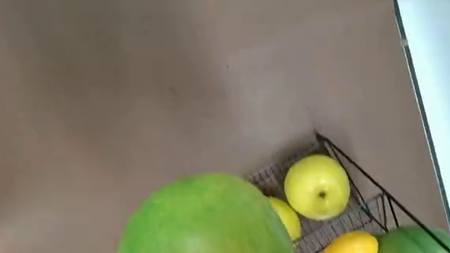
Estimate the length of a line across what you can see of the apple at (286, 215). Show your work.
Real span ≈ 7.9 cm
Endpoints: (276, 198), (300, 236)
Span in pixels = √((300 - 276)² + (236 - 198)²) = 45 px
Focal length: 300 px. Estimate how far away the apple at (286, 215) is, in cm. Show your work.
Depth = focal length × real span / span in pixels = 300 × 7.9 / 45 = 52.7 cm
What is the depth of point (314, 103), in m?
0.56
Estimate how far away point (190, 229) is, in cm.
11.1
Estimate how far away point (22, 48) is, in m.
0.54
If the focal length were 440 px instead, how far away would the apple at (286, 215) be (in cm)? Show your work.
Depth = focal length × real span / span in pixels = 440 × 7.9 / 45 = 77.2 cm
